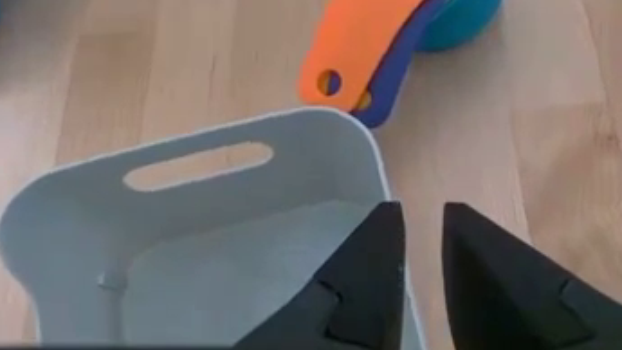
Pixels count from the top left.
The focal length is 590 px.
Check whether the light-gray basket at 98,208 sits less than 10 cm away from the jaw tips.
no
